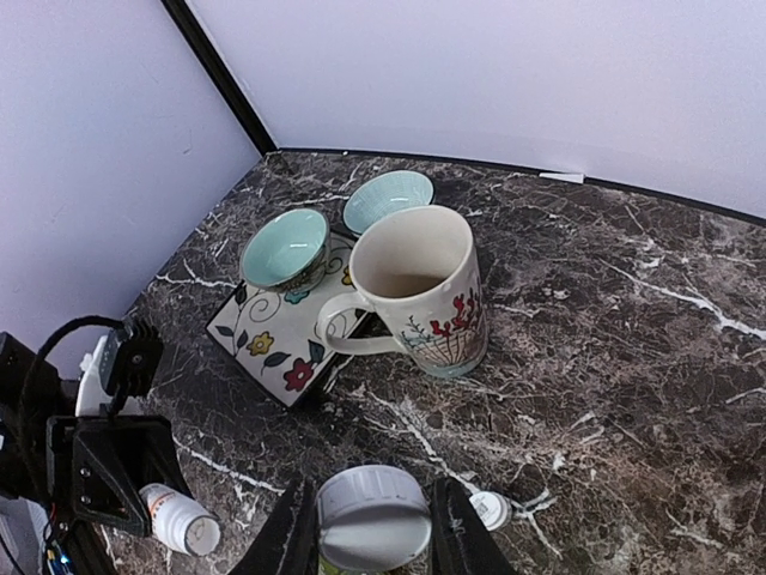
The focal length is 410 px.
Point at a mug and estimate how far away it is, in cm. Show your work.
Position in the image: (413, 266)
Edge pixels: (398, 352), (433, 206)
Size in pixels = sqrt((433 - 398)^2 + (352 - 206)^2) = 150 px
Actual size ≈ 12.8 cm
Distance from the camera = focal length * actual size / size in pixels = 410 * 12.8 / 150 = 35.0 cm
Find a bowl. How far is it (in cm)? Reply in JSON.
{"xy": [285, 256], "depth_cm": 50.4}
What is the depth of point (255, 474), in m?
0.38
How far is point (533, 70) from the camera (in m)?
0.41
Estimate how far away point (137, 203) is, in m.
0.68
